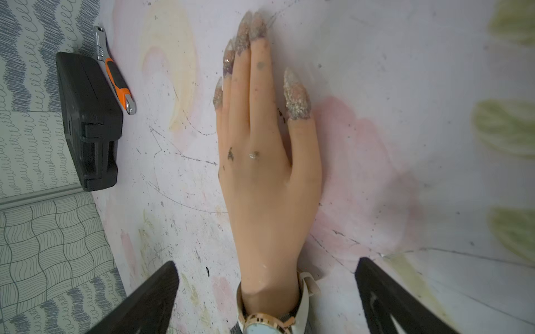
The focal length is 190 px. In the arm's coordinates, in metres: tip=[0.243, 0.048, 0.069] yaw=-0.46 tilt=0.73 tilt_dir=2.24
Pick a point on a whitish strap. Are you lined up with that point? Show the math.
Whitish strap: at (304, 300)
Going straight down, the gripper lands at: (299, 240)
Error right in the image ≈ 0.004 m
Error up in the image ≈ -0.042 m
Image right, in the arm's axes = (cos(yaw), sin(yaw)) = (cos(-0.46), sin(-0.46)) = (0.896, -0.444)
Image up, in the arm's axes = (-sin(yaw), cos(yaw)) = (0.444, 0.896)
Move = error right · image right + error up · image up = 0.004 · (0.896, -0.444) + (-0.042) · (0.444, 0.896) = (-0.015, -0.039) m
New position = tip + move = (0.243, 0.048) + (-0.015, -0.039) = (0.228, 0.009) m
Length of the move = √((-0.015)² + (-0.039)²) = 0.042 m
Lined up (within 0.02 m)? 0.042 ≥ 0.02, so no
